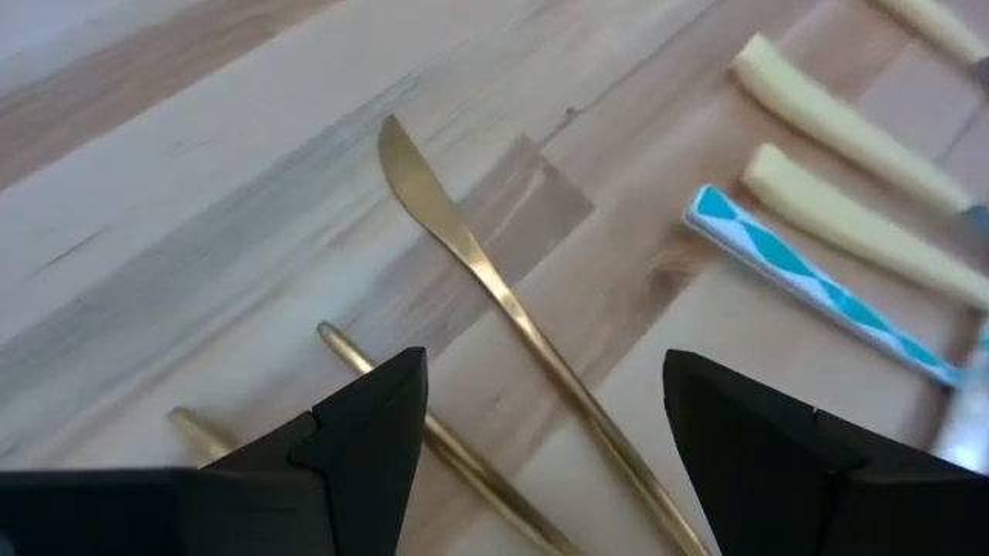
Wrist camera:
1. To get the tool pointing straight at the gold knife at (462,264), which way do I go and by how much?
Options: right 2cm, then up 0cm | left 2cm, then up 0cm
left 2cm, then up 0cm
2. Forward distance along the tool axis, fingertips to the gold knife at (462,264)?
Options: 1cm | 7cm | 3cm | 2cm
7cm
